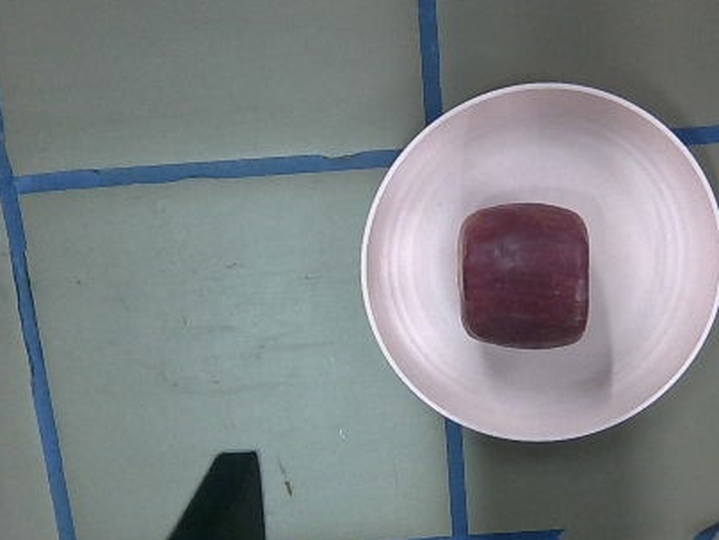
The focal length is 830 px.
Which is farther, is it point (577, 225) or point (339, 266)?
point (339, 266)

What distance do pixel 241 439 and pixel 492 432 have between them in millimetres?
149

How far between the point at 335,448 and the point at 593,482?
0.156 meters

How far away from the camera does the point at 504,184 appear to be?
1.483ft

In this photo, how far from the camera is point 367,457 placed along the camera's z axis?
0.497 m

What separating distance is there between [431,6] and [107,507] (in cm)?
34.7

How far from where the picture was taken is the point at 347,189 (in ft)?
1.522

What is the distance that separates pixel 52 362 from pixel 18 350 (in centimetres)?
2.0

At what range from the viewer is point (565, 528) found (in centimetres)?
49.7

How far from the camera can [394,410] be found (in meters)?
0.490

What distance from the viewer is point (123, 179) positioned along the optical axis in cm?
47.3

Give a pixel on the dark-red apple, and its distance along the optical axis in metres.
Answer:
(525, 275), 0.388 metres

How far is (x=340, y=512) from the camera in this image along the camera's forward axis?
0.506m

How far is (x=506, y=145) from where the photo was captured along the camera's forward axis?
0.446m

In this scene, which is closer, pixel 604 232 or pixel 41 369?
pixel 604 232

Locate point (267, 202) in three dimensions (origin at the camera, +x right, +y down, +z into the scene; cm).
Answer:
(-5.0, -3.7, 46.9)

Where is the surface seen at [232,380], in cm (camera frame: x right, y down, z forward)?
(-7.3, 6.4, 49.3)

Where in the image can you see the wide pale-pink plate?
(659,275)

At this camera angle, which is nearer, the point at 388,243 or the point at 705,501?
the point at 388,243
